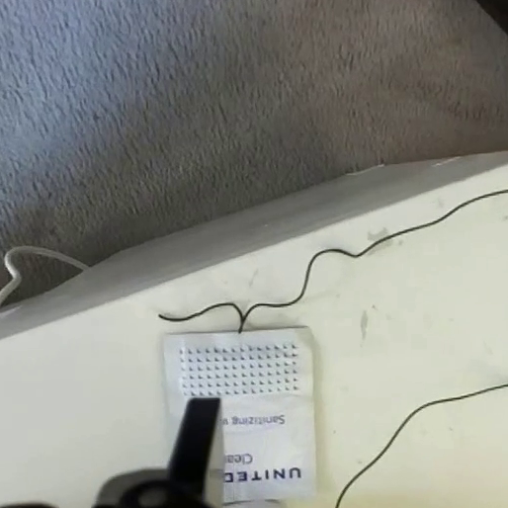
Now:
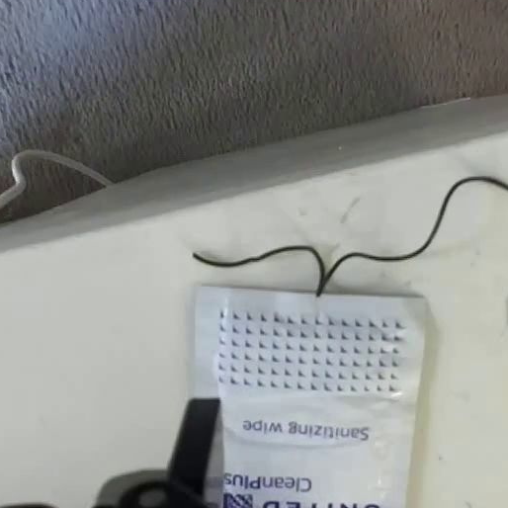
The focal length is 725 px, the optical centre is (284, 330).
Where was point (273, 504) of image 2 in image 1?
[228, 475]
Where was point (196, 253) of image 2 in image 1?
[160, 314]
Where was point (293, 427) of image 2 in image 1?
[234, 420]
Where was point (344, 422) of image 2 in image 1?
[267, 413]
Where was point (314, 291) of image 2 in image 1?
[237, 330]
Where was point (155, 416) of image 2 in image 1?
[143, 424]
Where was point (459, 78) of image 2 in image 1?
[375, 147]
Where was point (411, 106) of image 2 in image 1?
[338, 173]
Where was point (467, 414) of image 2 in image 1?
[347, 400]
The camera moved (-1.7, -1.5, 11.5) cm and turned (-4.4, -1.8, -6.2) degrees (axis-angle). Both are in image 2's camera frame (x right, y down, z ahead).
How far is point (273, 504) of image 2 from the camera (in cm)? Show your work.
Same point in image 1: (228, 475)
Lens distortion: small
Corrected for the turn = (228, 475) rotated by (4.4, 1.8, 6.2) degrees = (239, 412)
Disparity in y = 412 - 504 = -92 px
Pixels from centre = 412 - 330 = 82 px
Depth = (focal length · move down - pixels from centre · move ahead) / disparity = (725 · (-1.5) - 82 · 11.5) / (-92) = (-1087.5 - 943) / (-92) = -2030.5 / (-92) = 22.1 cm
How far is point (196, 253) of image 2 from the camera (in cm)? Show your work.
Same point in image 1: (160, 314)
Lens distortion: small
Corrected for the turn = (160, 314) rotated by (4.4, 1.8, 6.2) degrees = (188, 246)
Disparity in x = 188 - 196 = -8 px, too small to triangulate
Estimated depth ≈ 19.7 cm
